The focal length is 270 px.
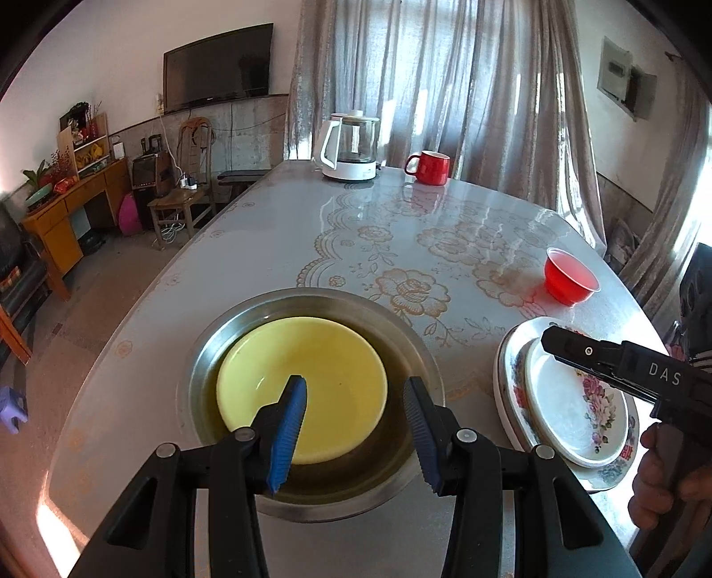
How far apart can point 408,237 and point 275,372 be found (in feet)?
1.030

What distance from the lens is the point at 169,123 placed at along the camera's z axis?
145.9 cm

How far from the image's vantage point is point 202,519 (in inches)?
5.06

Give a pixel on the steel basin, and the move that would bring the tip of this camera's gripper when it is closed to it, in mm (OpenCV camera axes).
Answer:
[312,489], offset (-25, 73, 7)

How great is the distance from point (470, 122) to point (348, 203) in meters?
1.513

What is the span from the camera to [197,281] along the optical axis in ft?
1.003

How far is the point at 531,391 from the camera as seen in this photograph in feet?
0.601

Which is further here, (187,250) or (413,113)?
(413,113)

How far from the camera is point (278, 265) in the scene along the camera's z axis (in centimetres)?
34.1

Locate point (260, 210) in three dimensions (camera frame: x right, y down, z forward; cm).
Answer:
(-17.3, -18.7, 46.3)

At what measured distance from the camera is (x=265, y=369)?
207mm

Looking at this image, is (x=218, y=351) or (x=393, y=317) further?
(x=393, y=317)

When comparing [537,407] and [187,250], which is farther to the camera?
[187,250]

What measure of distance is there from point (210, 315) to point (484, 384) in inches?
11.42

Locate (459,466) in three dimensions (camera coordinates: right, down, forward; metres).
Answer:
(0.031, 0.045, 0.066)

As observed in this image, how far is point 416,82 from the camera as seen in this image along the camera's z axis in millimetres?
1222

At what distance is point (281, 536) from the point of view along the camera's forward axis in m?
0.132

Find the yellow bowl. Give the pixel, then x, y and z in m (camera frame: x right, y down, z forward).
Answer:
[337, 393], at (-0.012, 0.063, 0.204)

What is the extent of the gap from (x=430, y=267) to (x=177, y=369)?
334 millimetres
